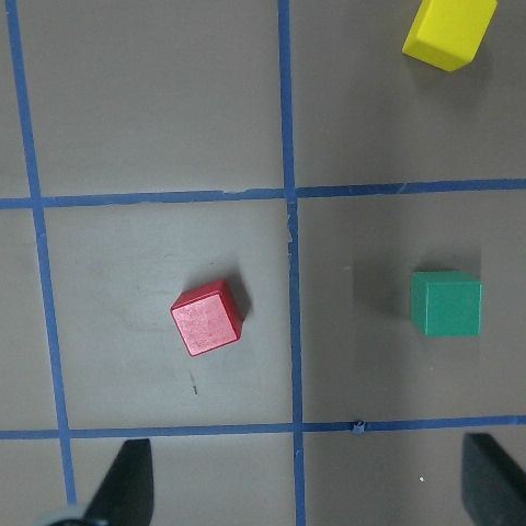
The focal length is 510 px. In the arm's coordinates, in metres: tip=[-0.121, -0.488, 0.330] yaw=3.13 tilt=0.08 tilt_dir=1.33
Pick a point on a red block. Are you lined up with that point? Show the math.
Red block: at (208, 320)
Spot straight below the gripper: (283, 260)
Offset right in the image ≈ -0.067 m
Offset up in the image ≈ -0.044 m
Image right, in the arm's axes = (cos(yaw), sin(yaw)) = (cos(3.13), sin(3.13)) = (-1.000, 0.012)
Image up, in the arm's axes = (-sin(yaw), cos(yaw)) = (-0.012, -1.000)
Move = offset right × image right + offset up × image up = -0.067 × (-1.000, 0.012) + (-0.044) × (-0.012, -1.000) = (0.068, 0.043) m
Target = tip + move = (-0.121, -0.488) + (0.068, 0.043) = (-0.053, -0.445) m
Distance to move = √(0.068² + 0.043²) = 0.080 m
Lined up (within 0.02 m)? 0.080 ≥ 0.02, so no
